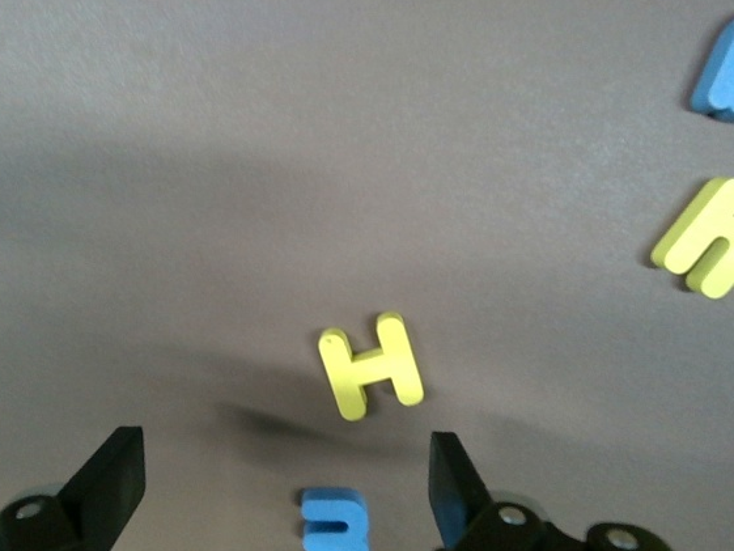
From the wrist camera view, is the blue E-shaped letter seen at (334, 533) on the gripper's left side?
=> No.
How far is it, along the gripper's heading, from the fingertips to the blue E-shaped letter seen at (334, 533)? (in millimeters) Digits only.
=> 14
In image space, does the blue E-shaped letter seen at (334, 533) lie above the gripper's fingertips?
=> No.
